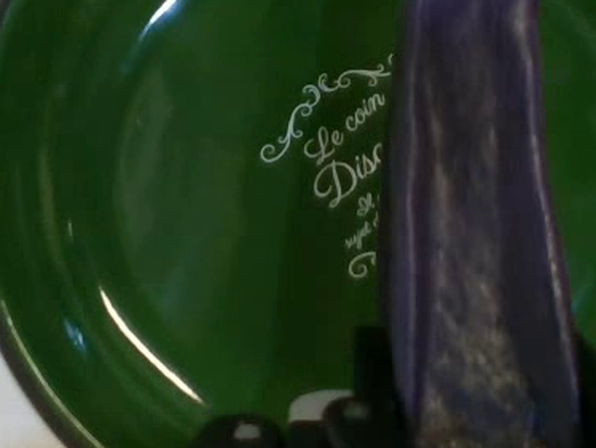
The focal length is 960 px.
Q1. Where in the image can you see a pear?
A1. No pear visible

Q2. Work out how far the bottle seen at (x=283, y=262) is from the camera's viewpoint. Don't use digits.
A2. Not visible

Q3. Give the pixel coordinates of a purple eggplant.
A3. (x=475, y=179)

